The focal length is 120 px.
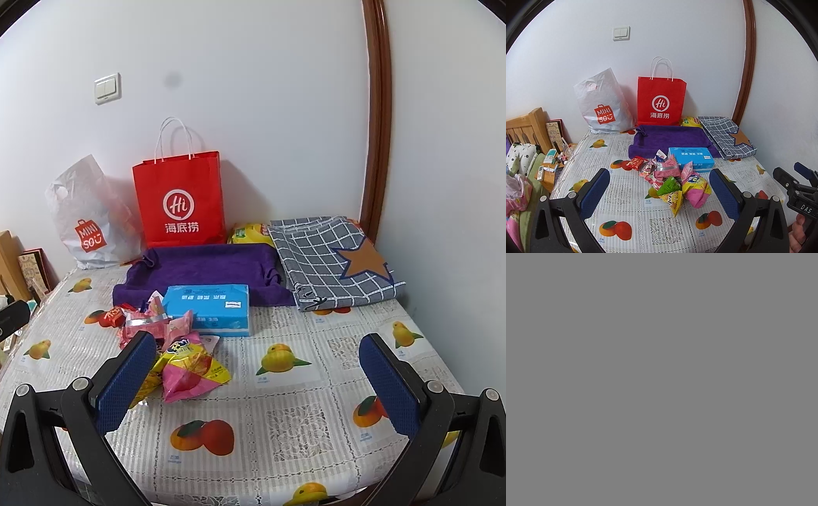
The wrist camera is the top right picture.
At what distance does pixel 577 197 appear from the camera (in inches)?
2.34

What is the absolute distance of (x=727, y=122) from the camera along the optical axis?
2.179ft

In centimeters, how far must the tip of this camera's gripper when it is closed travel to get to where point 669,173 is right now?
21.1

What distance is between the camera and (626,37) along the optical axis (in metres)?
0.436

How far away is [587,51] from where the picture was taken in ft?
1.438

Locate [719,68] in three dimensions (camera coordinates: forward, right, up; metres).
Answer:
(0.578, 0.361, 0.406)

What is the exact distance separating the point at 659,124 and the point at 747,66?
2.321 feet

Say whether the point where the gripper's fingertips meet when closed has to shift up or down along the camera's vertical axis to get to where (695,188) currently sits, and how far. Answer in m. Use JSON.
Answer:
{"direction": "down", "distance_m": 0.106}

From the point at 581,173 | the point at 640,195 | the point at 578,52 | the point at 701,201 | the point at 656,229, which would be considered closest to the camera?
the point at 656,229

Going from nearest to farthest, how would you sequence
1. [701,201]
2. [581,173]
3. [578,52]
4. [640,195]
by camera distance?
[701,201] < [640,195] < [581,173] < [578,52]

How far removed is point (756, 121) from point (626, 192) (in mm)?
811

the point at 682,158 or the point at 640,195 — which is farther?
the point at 682,158

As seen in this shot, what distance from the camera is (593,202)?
0.229ft

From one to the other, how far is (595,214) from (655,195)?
18.2cm

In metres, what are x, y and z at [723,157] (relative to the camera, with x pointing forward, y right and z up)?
(0.464, 0.279, -0.097)

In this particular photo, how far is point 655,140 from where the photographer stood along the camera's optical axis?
1.833 feet

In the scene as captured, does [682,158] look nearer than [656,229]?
No

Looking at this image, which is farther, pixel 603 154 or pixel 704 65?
pixel 704 65

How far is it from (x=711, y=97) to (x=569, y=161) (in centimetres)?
83.8

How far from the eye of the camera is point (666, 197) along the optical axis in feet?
0.881

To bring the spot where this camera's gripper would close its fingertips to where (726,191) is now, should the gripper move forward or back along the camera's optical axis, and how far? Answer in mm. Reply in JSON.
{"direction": "back", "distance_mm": 58}

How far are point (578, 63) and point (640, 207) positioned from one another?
746 mm

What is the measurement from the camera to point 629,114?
0.595m

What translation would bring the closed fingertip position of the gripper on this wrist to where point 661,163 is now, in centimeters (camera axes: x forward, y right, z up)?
(20.1, 0.5, -4.5)

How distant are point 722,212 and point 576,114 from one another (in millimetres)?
894

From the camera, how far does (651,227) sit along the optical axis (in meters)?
0.228

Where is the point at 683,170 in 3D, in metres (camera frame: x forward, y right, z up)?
(0.336, 0.071, -0.103)
